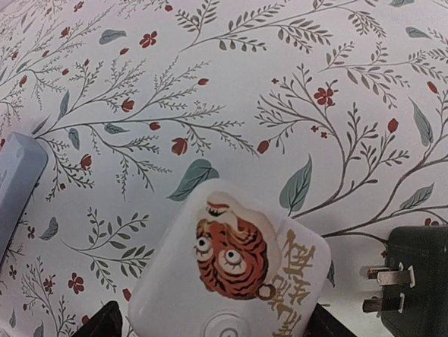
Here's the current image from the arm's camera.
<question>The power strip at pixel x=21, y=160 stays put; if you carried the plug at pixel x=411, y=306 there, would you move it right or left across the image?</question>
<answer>left</answer>
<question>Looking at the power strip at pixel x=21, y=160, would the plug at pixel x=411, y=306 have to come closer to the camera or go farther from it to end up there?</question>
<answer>farther</answer>
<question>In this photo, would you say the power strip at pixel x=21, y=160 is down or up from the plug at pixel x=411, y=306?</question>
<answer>up</answer>
